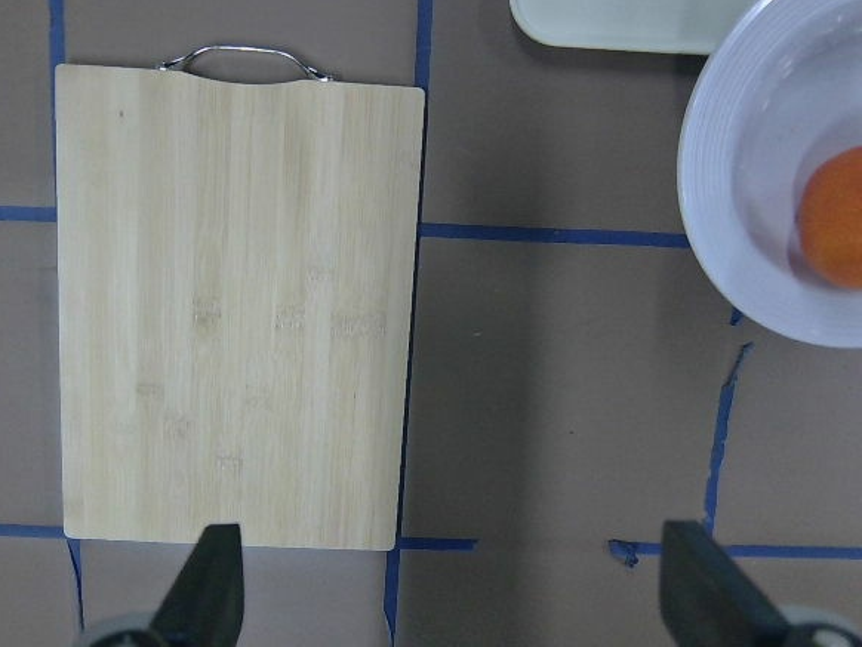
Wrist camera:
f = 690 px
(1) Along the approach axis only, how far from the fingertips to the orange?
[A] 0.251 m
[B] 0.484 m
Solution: A
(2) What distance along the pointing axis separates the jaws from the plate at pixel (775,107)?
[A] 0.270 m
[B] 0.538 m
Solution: A
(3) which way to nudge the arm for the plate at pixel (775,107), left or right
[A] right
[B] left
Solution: A
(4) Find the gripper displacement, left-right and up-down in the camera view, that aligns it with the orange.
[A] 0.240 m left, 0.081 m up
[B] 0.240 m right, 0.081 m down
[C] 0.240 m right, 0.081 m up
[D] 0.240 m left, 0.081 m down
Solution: C
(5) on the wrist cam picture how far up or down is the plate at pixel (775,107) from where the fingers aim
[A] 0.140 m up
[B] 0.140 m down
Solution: A
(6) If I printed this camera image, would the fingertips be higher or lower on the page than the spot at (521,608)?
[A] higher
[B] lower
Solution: A
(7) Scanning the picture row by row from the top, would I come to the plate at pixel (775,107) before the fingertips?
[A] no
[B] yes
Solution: B
